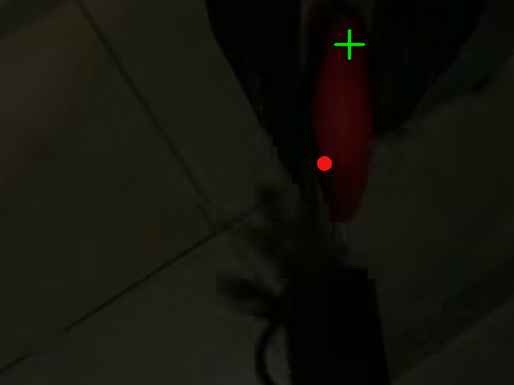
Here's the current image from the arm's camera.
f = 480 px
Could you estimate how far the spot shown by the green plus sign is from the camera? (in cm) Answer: It's roughly 8.1 cm from the lens.
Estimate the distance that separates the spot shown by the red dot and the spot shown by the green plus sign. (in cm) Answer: 2.1 cm or so.
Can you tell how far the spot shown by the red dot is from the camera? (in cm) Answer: About 8.4 cm from the camera.
